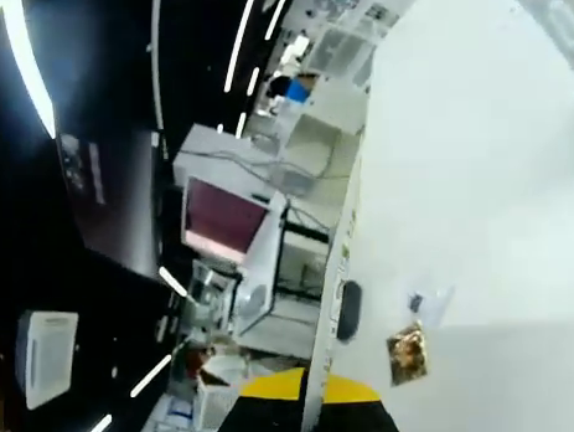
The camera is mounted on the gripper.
Point (x=253, y=293) or the table seen at (x=513, y=251): which one is farther away from the camera?
point (x=253, y=293)
Point (x=477, y=210) or point (x=211, y=421): which one is farther away from the camera?
point (x=211, y=421)
The small gold wrapper seen at (x=407, y=354) or point (x=324, y=250): which one is farther away from the camera?
point (x=324, y=250)
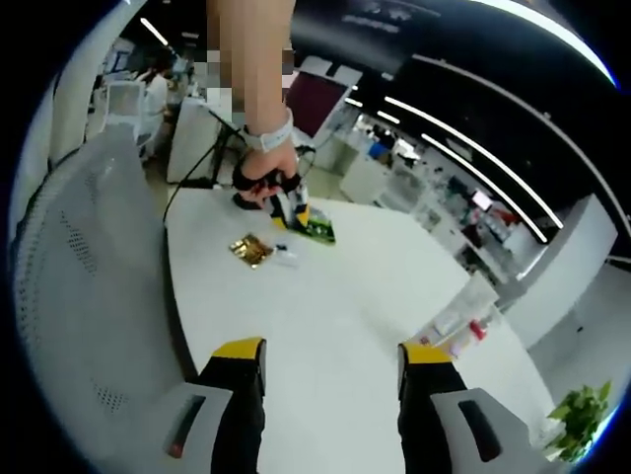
The tubes seen at (x=458, y=321) or the gold sachet seen at (x=251, y=249): which one is farther away from the camera?
the gold sachet
Point (x=490, y=364) or point (x=420, y=199): which one is farther away from the camera?
point (x=420, y=199)
The green sachet seen at (x=320, y=231) or point (x=386, y=185): which one is farther away from the camera?
point (x=386, y=185)
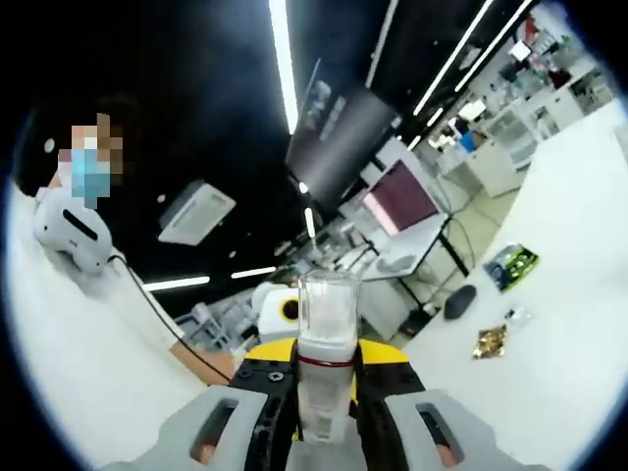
The dark mouse seen at (x=458, y=301) or the gold packet seen at (x=490, y=341): which one is farther away from the camera?
the dark mouse
Point (x=377, y=368) or point (x=228, y=325): which one is farther away from the camera?
point (x=228, y=325)
Point (x=217, y=315) or point (x=325, y=373): which one is farther away from the camera?
point (x=217, y=315)
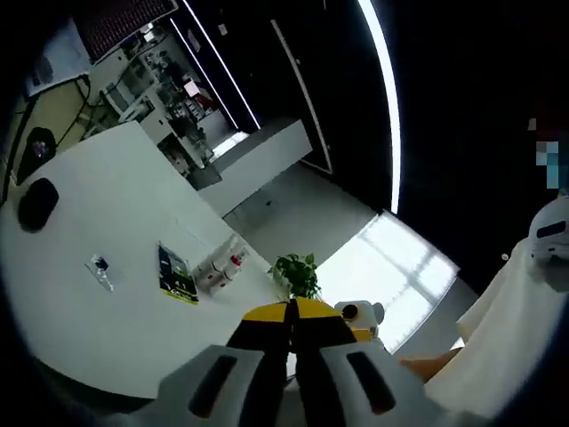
Point (x=154, y=110) or point (x=370, y=333): which one is farther away from the camera?
point (x=154, y=110)
Point (x=395, y=123) or point (x=372, y=219): which one is farther away from the camera?
point (x=372, y=219)
Point (x=386, y=268) or point (x=280, y=149): which one is farther away from the camera?
point (x=280, y=149)
